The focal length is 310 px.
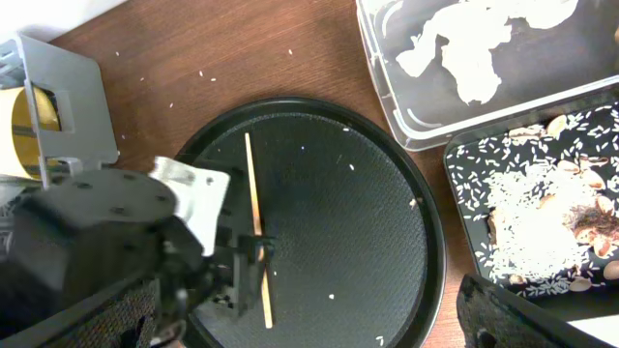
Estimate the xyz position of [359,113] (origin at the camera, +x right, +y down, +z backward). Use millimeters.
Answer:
(59, -66, -350)

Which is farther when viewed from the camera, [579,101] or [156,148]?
[156,148]

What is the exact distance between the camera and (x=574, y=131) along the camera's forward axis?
0.999 ft

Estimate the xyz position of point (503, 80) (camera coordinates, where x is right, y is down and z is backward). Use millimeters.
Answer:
(203, -95, -321)

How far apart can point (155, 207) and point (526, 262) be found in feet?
1.119

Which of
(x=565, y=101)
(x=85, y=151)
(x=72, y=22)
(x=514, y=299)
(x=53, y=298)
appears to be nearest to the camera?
(x=514, y=299)

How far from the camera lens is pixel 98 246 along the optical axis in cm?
13.9

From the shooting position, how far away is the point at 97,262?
140mm

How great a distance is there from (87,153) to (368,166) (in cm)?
36.9

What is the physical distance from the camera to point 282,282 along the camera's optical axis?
1.252 feet

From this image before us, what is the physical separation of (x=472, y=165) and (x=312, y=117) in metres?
0.184

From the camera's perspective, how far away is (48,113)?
0.392 meters

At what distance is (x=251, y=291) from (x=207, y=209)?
84 mm

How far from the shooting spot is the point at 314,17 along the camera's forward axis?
389 millimetres

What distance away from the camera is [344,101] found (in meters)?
0.373

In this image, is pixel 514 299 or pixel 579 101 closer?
pixel 514 299

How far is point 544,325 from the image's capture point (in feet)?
0.206
